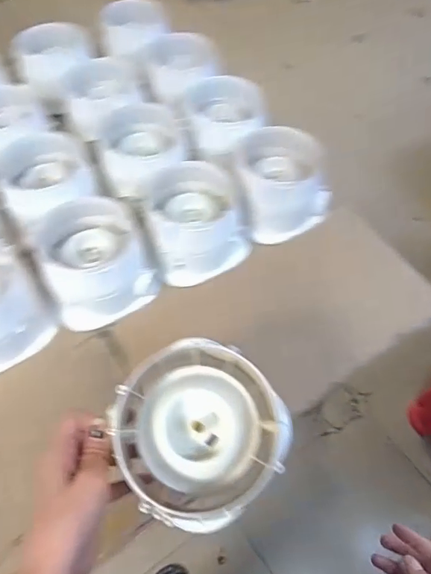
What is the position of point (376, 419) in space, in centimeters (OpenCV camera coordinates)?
(50.0, 40.9, 143.1)

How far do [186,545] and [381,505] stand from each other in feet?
1.805

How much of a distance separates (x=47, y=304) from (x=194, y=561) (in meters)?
0.985

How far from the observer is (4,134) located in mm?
698

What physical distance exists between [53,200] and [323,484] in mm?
1096

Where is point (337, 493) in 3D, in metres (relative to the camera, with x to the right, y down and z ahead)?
(0.343, 0.582, 1.301)

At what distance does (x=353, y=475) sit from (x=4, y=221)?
1.173 meters

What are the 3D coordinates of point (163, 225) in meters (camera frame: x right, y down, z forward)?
(-0.065, -0.078, 0.576)

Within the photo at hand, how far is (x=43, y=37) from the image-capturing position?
30.72 inches

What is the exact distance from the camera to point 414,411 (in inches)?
56.32

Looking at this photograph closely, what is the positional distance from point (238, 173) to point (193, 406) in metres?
0.357

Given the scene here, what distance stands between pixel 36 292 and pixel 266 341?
0.971 feet

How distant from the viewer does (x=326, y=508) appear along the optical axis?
128.0 centimetres

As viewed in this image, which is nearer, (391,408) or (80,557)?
(80,557)

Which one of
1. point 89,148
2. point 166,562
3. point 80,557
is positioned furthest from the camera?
point 166,562

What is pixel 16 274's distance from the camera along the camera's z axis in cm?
53.9

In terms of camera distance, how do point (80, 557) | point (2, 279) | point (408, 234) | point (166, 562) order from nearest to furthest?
point (80, 557) → point (2, 279) → point (166, 562) → point (408, 234)

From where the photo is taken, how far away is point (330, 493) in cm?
129.7

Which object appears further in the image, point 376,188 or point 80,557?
point 376,188

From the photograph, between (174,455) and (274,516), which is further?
(274,516)

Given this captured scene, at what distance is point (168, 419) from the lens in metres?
0.355

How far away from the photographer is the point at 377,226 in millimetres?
1901

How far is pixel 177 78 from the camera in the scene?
0.789 meters
